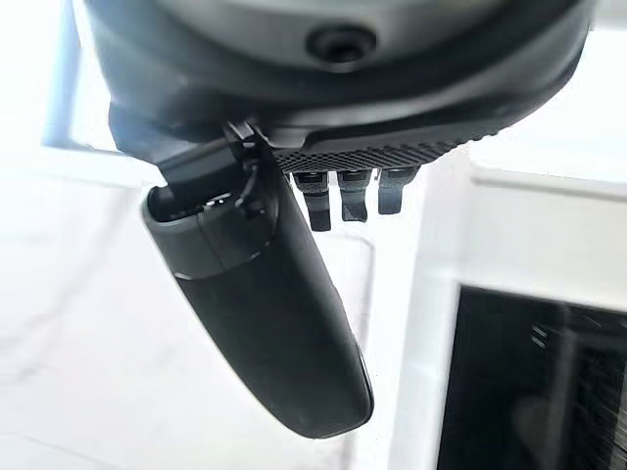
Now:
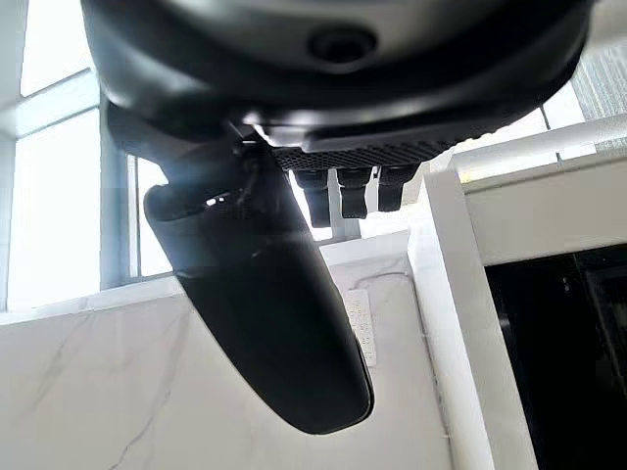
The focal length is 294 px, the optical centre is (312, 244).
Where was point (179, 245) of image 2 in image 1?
on the gripper
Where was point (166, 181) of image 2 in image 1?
on the gripper
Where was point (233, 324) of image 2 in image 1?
on the gripper
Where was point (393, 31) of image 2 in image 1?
on the gripper
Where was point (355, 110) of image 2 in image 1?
on the gripper
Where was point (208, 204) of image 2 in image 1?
moved
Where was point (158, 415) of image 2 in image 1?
[78, 299]
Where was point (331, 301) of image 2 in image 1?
on the gripper
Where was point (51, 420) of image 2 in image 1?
out of view
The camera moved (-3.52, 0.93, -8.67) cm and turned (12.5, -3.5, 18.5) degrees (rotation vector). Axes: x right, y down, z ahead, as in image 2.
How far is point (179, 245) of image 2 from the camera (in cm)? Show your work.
Match in image 1: it moves with the camera, so can't triangulate
Estimated depth ~ 6.4 cm
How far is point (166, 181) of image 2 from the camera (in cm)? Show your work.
Match in image 1: it moves with the camera, so can't triangulate
Estimated depth ~ 6.3 cm
